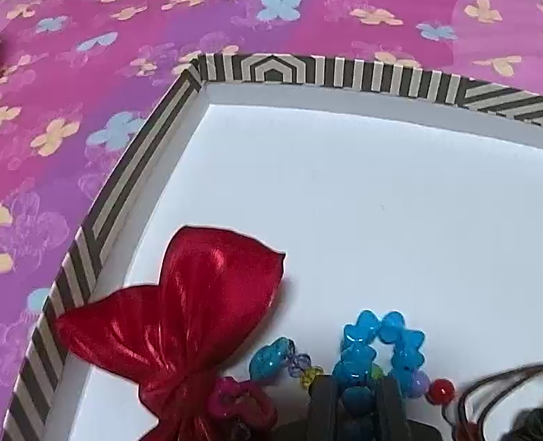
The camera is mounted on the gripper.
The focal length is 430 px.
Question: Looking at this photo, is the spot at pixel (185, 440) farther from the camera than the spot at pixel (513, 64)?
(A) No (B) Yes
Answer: (A) No

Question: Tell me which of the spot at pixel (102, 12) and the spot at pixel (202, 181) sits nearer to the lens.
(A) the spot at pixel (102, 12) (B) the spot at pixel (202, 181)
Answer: (B) the spot at pixel (202, 181)

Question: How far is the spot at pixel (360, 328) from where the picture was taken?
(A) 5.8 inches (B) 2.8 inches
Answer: (A) 5.8 inches

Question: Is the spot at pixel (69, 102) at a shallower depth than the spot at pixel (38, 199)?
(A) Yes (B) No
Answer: (B) No

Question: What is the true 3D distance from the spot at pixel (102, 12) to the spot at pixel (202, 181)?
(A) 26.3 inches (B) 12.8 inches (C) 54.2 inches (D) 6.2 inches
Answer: (B) 12.8 inches

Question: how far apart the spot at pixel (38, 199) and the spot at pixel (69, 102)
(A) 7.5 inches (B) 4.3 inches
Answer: (B) 4.3 inches

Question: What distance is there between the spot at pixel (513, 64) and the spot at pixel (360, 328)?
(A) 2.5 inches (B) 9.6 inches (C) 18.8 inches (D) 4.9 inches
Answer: (B) 9.6 inches

